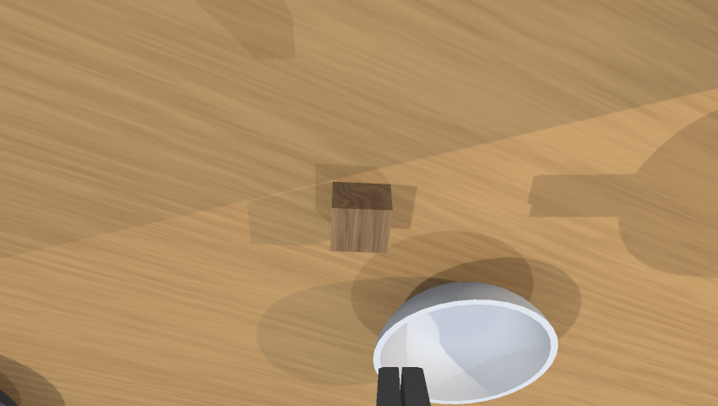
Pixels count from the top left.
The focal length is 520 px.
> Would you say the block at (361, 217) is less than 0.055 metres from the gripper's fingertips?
No.
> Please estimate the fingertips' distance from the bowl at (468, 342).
Approx. 0.14 metres.
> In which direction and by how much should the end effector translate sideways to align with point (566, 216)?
0.07 metres right.
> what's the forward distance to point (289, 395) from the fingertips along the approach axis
Approx. 0.09 metres.
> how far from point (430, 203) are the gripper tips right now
Approx. 0.09 metres.
